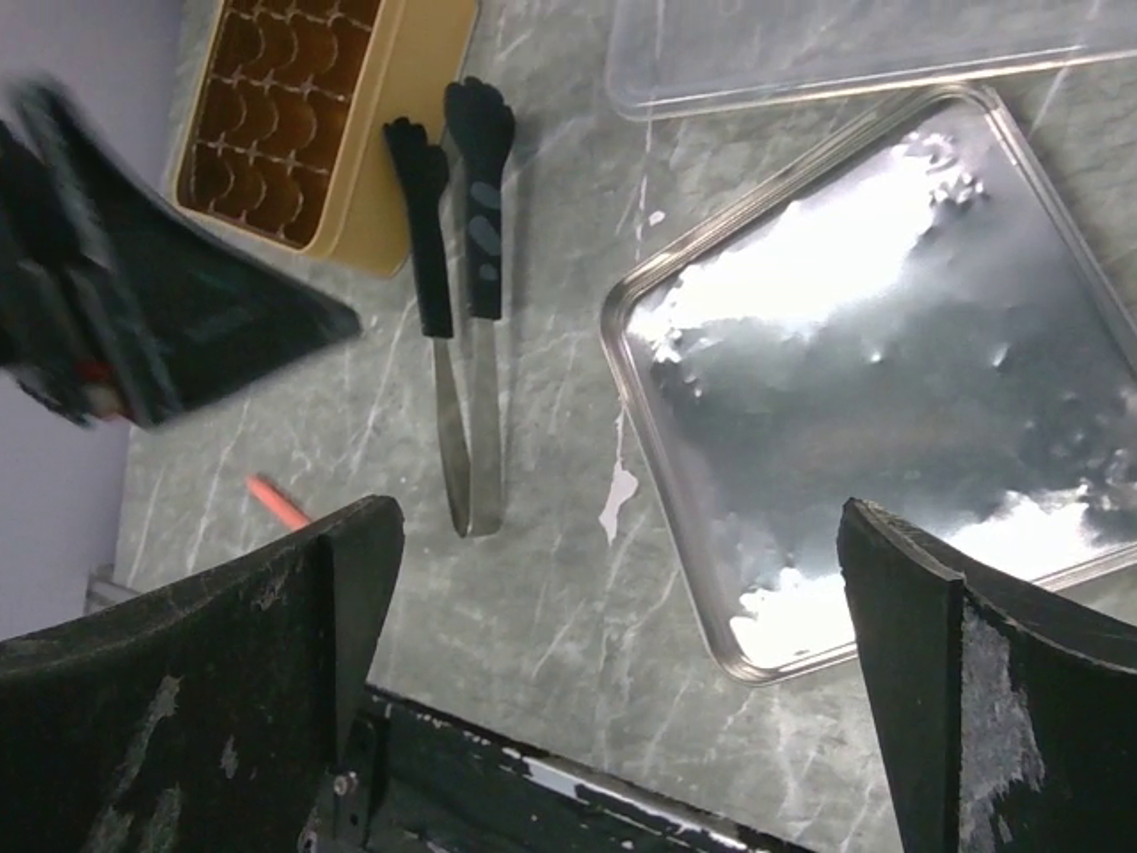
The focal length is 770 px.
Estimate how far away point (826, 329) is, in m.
0.31
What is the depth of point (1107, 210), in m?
0.26
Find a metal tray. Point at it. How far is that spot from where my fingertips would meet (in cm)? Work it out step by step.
Where the fingertips would meet: pixel (618, 520), depth ≈ 14.9 cm
Metal tray: pixel (876, 347), depth ≈ 29.5 cm
Forward = object depth - fingertip depth = 29.5 - 14.9 = 14.6 cm
Right of the fingertips ≈ 9.3 cm
Down from the fingertips ≈ -4.8 cm
Total distance = sqrt(forward^2 + right^2 + down^2) = sqrt(14.6^2 + 9.3^2 + (-4.8)^2) = 18.0 cm
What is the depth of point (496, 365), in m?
0.41
